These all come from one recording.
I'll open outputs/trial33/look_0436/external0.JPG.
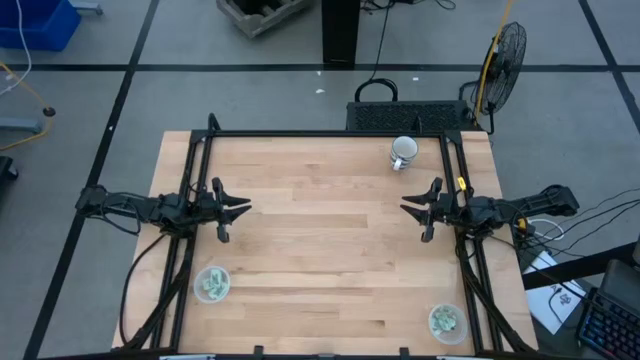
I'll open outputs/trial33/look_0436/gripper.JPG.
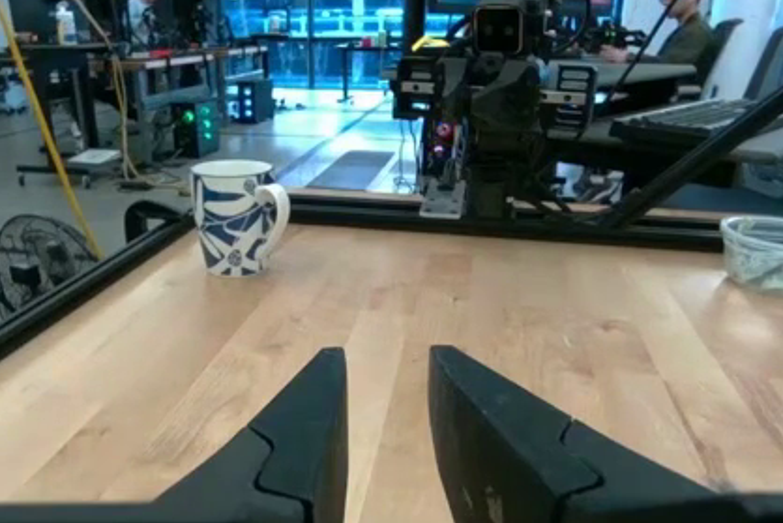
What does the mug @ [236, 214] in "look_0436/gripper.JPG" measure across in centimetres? Approximately 9.4 cm
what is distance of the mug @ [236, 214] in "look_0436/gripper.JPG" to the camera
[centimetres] Approximately 59.6 cm
